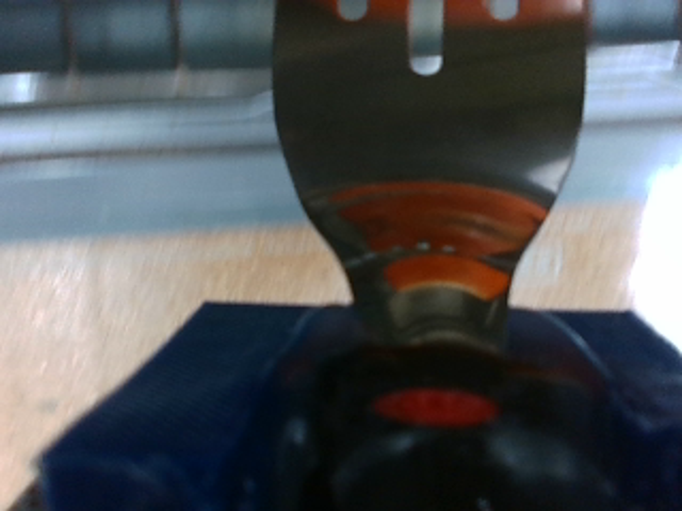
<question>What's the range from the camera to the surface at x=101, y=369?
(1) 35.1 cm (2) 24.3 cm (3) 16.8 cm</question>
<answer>(2) 24.3 cm</answer>
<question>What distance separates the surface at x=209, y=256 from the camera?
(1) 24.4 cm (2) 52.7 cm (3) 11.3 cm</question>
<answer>(1) 24.4 cm</answer>
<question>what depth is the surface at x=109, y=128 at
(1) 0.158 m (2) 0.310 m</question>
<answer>(1) 0.158 m</answer>
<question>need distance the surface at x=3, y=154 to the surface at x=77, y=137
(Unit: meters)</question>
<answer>0.019 m</answer>
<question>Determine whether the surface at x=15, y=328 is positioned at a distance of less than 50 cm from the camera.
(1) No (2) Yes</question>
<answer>(2) Yes</answer>
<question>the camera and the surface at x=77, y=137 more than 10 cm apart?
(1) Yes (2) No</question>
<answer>(1) Yes</answer>
